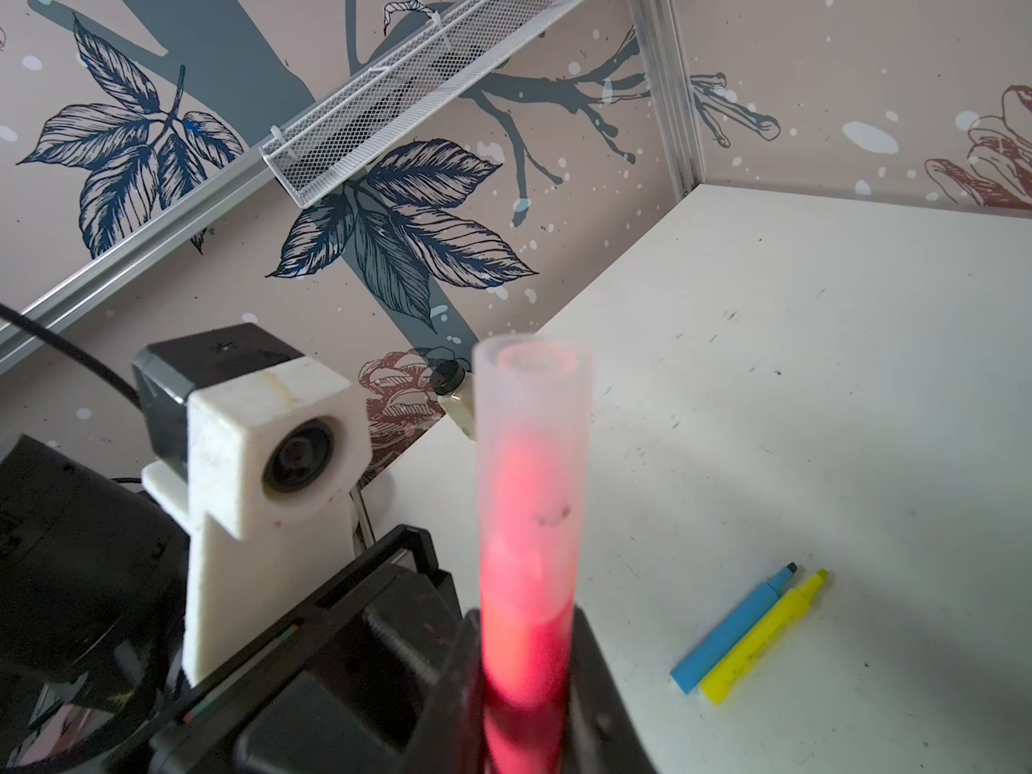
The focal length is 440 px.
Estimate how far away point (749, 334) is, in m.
0.48
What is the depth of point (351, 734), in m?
0.10
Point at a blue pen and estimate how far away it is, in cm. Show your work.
Location: (739, 622)
Edges: (677, 684), (796, 566)
Size in the image = sqrt((796 - 677)^2 + (684 - 566)^2) = 168 px
Real size: about 11.7 cm
Distance = focal length * real size / size in the image = 440 * 11.7 / 168 = 30.6 cm
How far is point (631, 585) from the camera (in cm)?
37.2
